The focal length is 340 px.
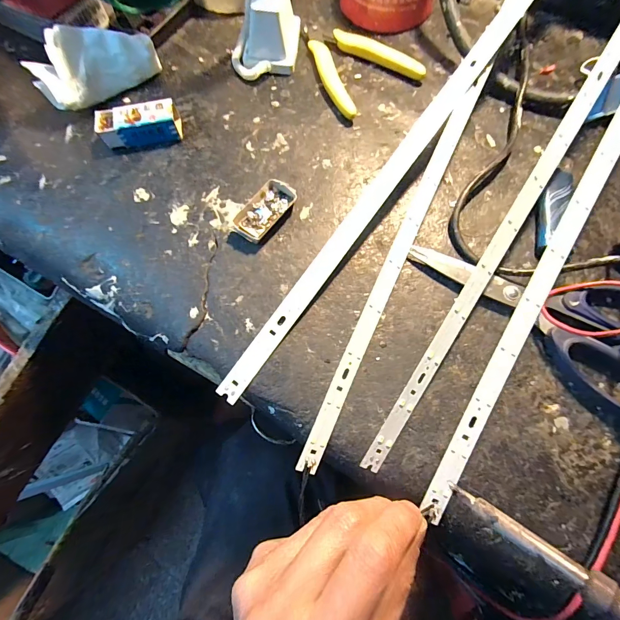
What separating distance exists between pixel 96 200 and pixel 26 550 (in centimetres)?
91.6

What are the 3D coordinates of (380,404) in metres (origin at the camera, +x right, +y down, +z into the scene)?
(0.045, 0.060, 0.215)

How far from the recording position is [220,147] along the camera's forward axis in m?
0.272

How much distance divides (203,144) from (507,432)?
30.3cm

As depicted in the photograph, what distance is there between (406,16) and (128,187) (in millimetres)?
290

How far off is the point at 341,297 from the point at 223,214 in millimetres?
109

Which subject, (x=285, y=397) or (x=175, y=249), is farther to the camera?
(x=175, y=249)

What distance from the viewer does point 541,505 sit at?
0.196 meters

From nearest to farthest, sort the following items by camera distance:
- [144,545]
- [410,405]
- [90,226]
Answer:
[410,405], [90,226], [144,545]

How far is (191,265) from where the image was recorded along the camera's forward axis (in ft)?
0.795

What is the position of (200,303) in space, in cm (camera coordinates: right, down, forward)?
(-7.6, -0.4, 23.3)

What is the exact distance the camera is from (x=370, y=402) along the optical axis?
21.6 centimetres

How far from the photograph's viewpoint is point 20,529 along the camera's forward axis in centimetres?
75.9

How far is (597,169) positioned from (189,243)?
0.272 meters

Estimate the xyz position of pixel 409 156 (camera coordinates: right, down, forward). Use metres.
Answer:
(0.070, -0.109, 0.239)

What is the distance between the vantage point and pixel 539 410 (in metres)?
0.211

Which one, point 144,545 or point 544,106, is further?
point 144,545

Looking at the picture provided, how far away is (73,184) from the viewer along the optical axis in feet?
0.881

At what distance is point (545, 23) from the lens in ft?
1.044

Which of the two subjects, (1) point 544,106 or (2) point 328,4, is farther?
(2) point 328,4

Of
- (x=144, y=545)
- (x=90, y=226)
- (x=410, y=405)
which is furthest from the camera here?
(x=144, y=545)

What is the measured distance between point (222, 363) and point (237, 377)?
14 mm

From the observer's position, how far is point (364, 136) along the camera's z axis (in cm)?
27.7
